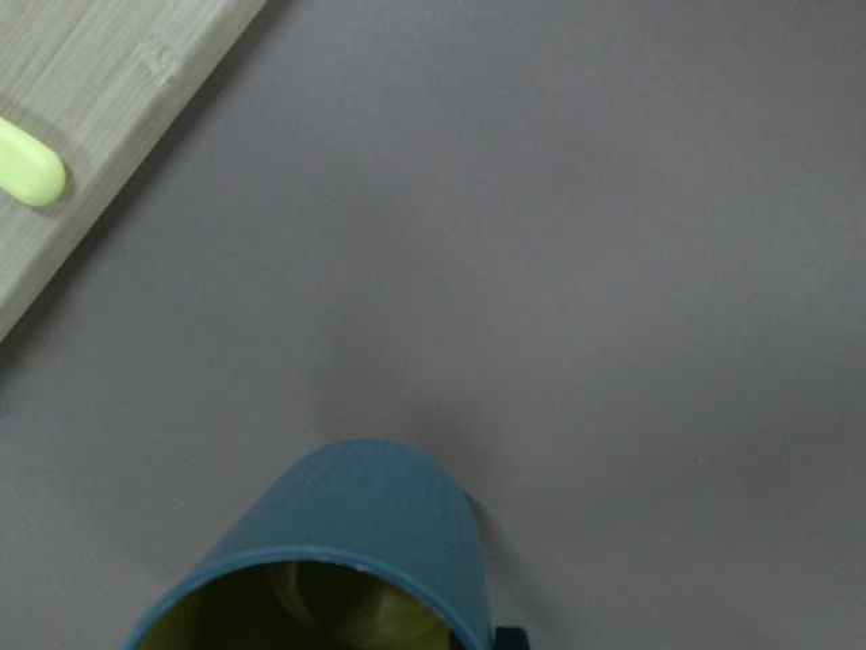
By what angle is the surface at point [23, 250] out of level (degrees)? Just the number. 4
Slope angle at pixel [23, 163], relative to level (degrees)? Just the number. 2
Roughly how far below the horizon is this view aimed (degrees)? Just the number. 81
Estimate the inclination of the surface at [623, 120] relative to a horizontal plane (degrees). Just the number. 0
